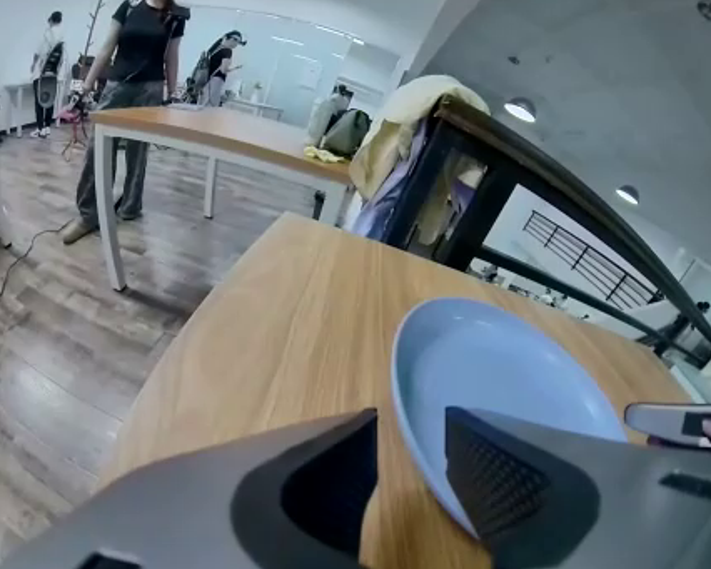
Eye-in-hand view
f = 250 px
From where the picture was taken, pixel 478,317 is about 24 centimeters away.
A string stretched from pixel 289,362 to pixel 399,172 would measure 41 centimeters.
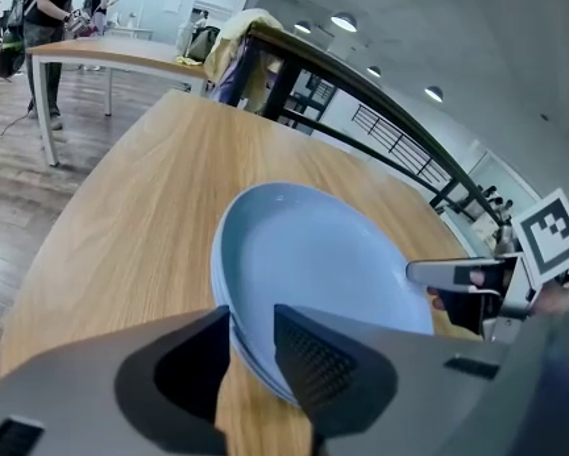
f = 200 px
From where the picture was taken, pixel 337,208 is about 27 centimeters away.
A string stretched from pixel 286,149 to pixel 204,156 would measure 23 centimeters.
